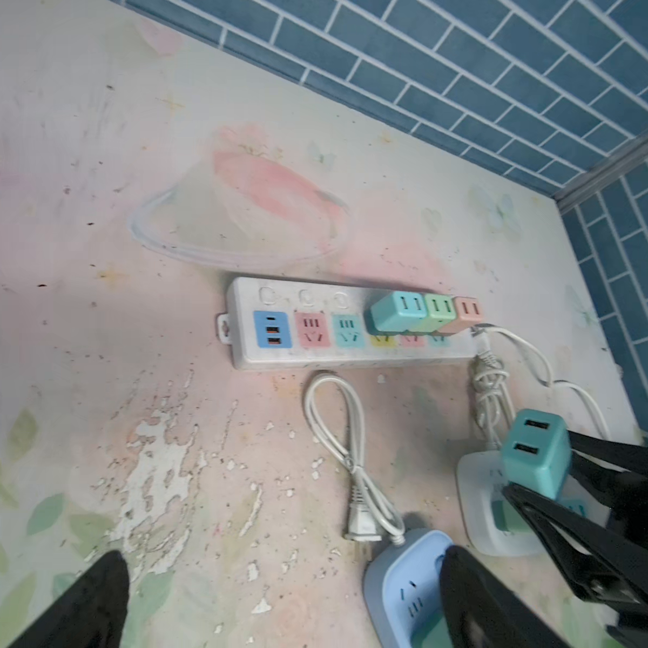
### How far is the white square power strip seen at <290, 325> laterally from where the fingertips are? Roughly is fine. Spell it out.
six millimetres to the right

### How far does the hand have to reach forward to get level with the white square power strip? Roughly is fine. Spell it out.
two hundred fifty millimetres

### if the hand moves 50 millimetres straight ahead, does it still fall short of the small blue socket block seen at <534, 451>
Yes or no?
yes

